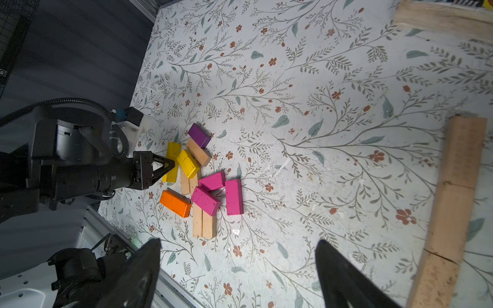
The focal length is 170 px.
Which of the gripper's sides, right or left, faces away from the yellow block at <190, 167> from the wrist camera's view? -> right
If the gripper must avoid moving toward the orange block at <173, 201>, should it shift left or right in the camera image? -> right
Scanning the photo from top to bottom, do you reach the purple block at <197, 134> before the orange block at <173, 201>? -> yes
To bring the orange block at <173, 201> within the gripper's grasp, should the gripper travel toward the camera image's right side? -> no
